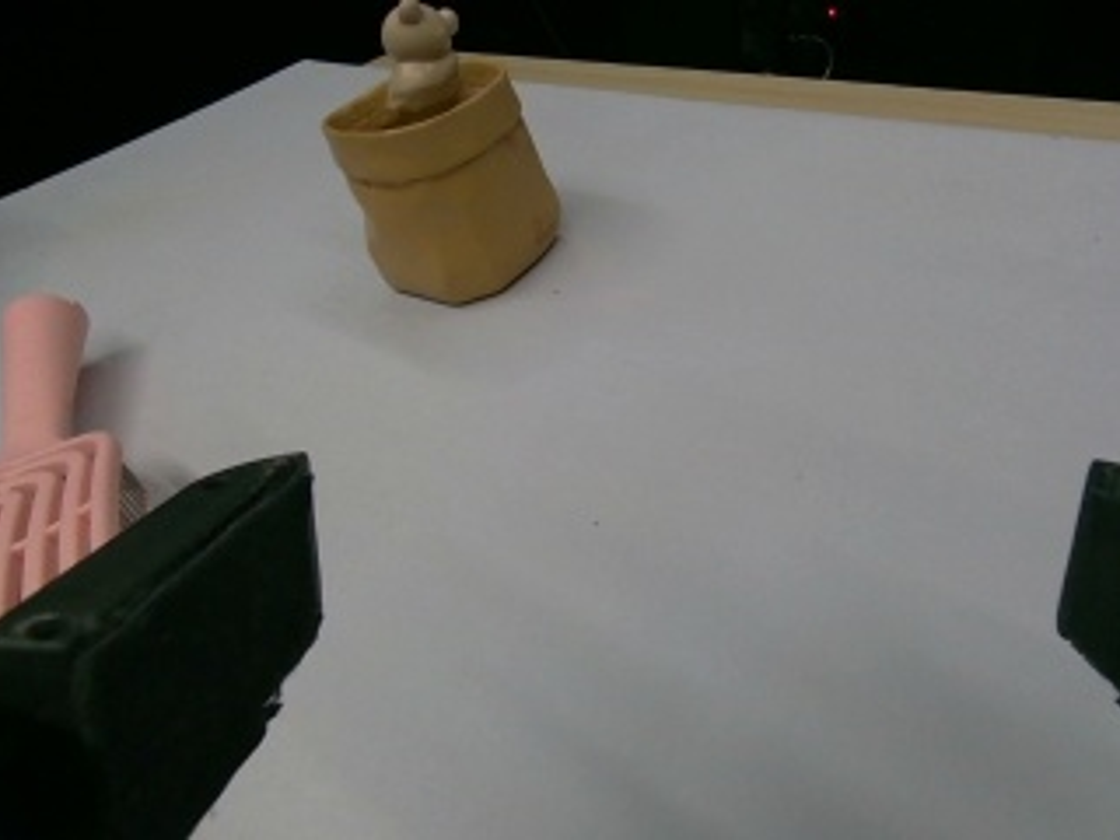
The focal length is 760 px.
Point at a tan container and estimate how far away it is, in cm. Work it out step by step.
Location: (449, 183)
Edge pixels: (364, 218), (533, 151)
Size in the image = √((533 − 364)² + (218 − 151)²) = 182 px
True size ≈ 7.4 cm
Distance from the camera = focal length × true size / size in the image = 760 × 7.4 / 182 = 30.9 cm
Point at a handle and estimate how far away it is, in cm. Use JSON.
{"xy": [43, 316], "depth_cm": 30.9}
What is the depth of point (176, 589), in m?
0.065
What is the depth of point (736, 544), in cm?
20.9
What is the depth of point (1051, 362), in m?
0.238
